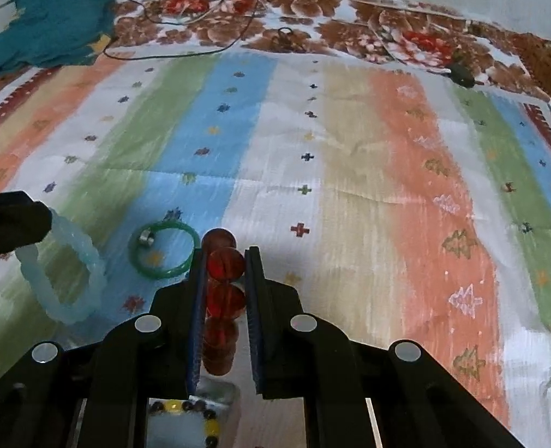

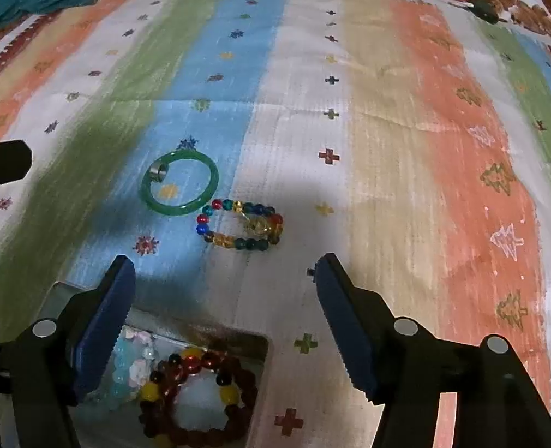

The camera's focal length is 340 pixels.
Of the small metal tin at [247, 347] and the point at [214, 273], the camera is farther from the point at [214, 273].
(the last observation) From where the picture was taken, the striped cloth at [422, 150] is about 313 millimeters away.
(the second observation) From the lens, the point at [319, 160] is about 307 millimeters away.
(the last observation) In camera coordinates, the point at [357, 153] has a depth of 311 millimeters.
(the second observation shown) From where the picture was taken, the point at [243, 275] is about 254 millimeters away.
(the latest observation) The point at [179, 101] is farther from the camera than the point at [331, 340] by 130 millimeters.
